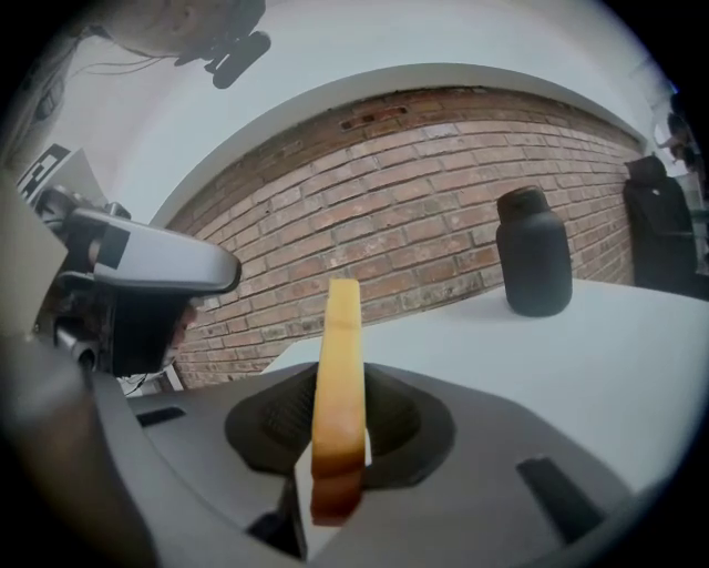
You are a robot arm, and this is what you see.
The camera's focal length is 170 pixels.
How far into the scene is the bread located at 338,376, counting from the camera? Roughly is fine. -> ~0.08 m
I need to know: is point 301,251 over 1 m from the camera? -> no
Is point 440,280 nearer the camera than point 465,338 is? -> no
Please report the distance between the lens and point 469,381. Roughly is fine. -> ~0.17 m
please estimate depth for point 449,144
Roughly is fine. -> ~0.37 m
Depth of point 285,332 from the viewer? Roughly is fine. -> ~0.52 m
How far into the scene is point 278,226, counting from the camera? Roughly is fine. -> ~0.49 m
